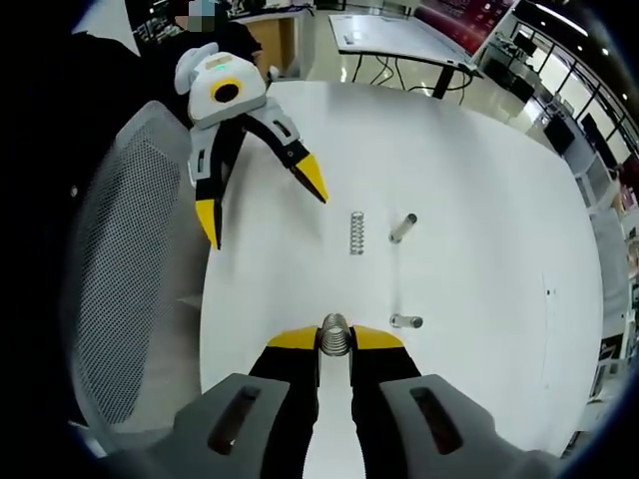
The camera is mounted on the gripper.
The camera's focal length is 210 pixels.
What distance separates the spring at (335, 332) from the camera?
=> 11 centimeters
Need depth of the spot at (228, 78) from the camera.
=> 13 centimeters
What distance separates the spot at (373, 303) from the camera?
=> 23 centimeters
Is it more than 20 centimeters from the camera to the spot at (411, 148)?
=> Yes
